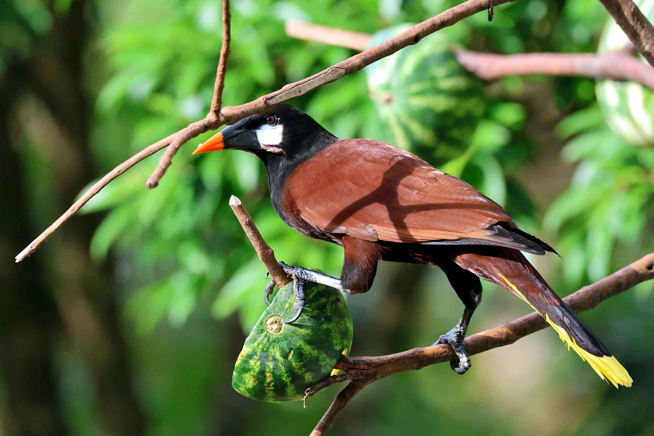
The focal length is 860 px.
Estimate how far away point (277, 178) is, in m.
0.788
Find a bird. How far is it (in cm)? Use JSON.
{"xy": [399, 221], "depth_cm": 70.2}
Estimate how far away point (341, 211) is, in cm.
72.5
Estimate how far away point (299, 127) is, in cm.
78.9
